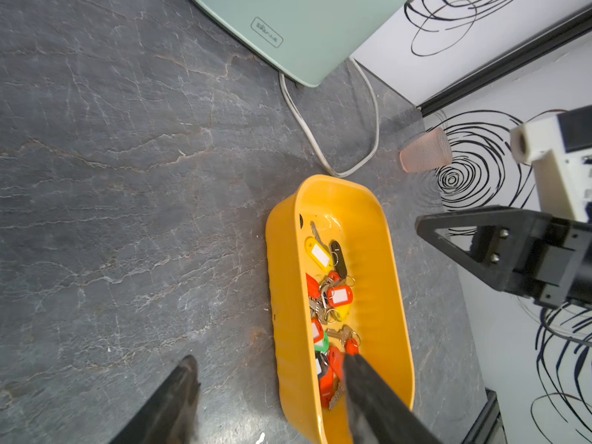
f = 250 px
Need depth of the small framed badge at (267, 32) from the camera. approximately 27.8cm
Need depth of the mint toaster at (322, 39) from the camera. approximately 29.0cm
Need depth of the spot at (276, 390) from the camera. approximately 24.0cm
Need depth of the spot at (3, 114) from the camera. approximately 14.3cm
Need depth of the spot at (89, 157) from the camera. approximately 17.1cm
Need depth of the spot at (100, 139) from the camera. approximately 17.9cm
